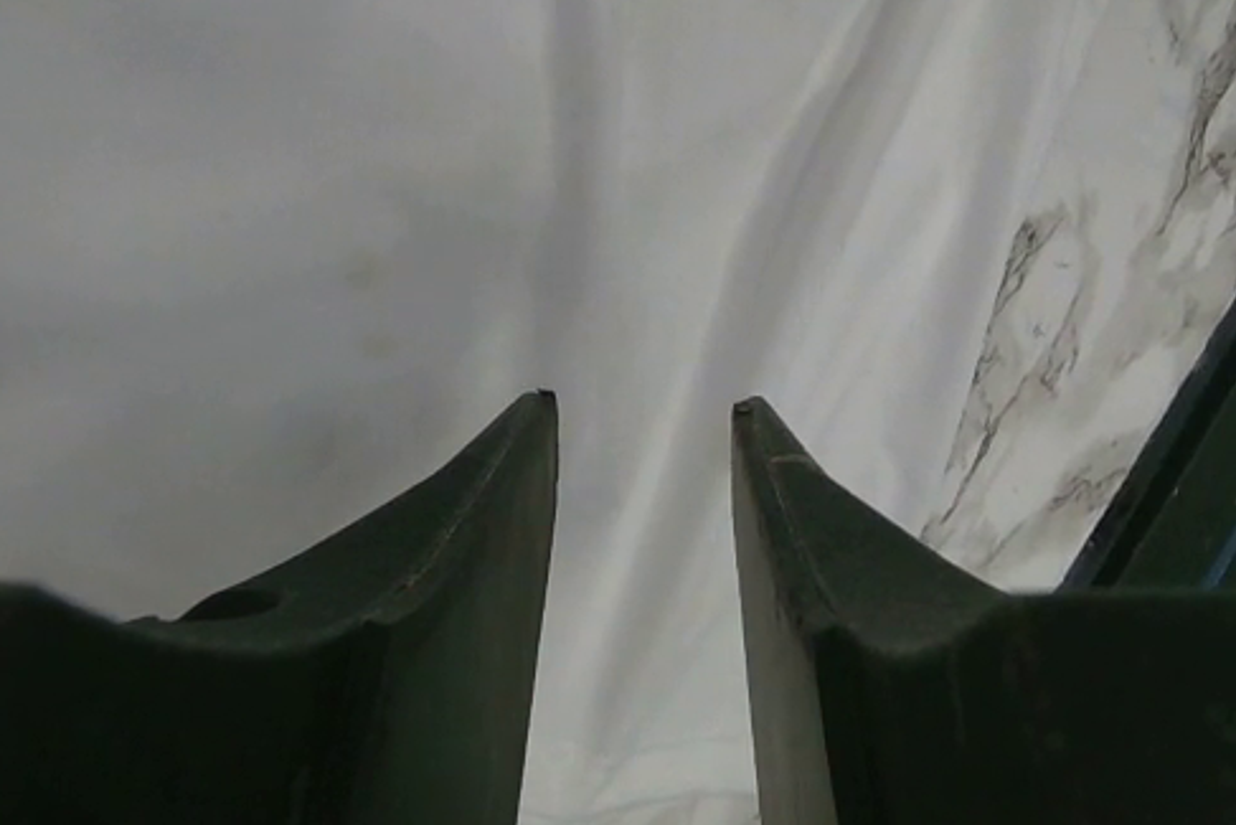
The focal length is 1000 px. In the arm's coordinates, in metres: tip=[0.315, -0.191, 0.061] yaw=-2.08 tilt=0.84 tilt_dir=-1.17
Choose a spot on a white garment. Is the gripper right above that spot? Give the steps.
White garment: pixel (376, 54)
Where the gripper would land: (518, 348)
Gap right in the image ≈ -0.023 m
Gap up in the image ≈ 0.053 m
Image right, in the arm's axes = (cos(yaw), sin(yaw)) = (cos(-2.08), sin(-2.08)) = (-0.487, -0.873)
Image up, in the arm's axes = (-sin(yaw), cos(yaw)) = (0.873, -0.487)
Move = gap right · image right + gap up · image up = -0.023 · (-0.487, -0.873) + 0.053 · (0.873, -0.487) = (0.057, -0.006) m
Goal = tip + move = (0.315, -0.191) + (0.057, -0.006) = (0.372, -0.197) m
Length of the move = √(0.057² + (-0.006)²) = 0.057 m
Lined up (within 0.02 m)? 0.057 ≥ 0.02, so no
